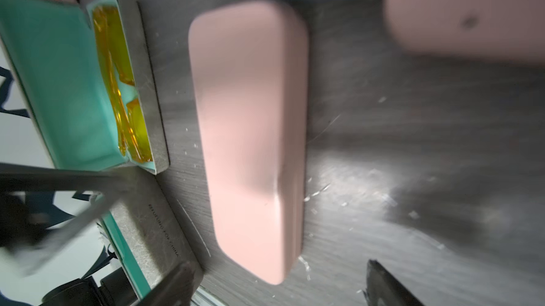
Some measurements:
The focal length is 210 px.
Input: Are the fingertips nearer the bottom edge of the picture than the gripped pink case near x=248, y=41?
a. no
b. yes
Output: b
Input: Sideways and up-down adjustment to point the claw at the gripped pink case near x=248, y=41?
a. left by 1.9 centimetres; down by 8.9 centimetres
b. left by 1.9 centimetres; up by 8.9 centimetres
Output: b
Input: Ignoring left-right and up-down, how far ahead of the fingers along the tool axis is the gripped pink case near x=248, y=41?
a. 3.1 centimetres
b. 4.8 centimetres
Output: b
